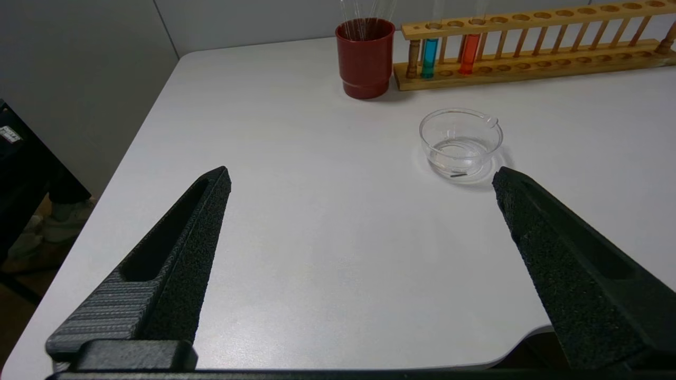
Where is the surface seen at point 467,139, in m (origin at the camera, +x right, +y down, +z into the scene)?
(0.162, -0.059, 0.415)

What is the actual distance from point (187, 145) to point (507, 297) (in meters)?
0.409

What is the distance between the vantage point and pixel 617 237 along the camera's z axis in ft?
1.011

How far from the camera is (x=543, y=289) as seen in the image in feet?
0.307

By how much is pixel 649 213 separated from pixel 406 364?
28.0 cm

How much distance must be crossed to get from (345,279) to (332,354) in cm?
6.4

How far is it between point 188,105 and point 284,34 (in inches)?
10.08

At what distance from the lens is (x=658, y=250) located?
29.6cm

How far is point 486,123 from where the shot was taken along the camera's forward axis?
1.392 feet

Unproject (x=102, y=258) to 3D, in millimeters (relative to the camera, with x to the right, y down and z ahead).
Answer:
(-235, 72, 341)

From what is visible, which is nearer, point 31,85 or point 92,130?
point 31,85

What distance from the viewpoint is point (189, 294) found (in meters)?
0.088

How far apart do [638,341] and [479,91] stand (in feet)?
1.570

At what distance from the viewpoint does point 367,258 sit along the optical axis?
316 mm

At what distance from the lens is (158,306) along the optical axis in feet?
0.235

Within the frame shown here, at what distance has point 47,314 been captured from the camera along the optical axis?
303mm

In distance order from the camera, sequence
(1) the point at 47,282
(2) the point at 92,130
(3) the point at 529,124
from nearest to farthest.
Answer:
(3) the point at 529,124 → (2) the point at 92,130 → (1) the point at 47,282

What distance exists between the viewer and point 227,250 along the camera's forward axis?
1.103ft

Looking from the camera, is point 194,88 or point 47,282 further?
point 47,282

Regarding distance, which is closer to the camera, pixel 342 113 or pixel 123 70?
pixel 342 113

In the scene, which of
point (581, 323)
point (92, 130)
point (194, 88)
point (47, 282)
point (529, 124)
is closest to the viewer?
point (581, 323)

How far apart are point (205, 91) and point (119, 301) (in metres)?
0.533

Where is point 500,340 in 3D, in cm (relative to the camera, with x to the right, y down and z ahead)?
(12.6, 11.6, 25.7)
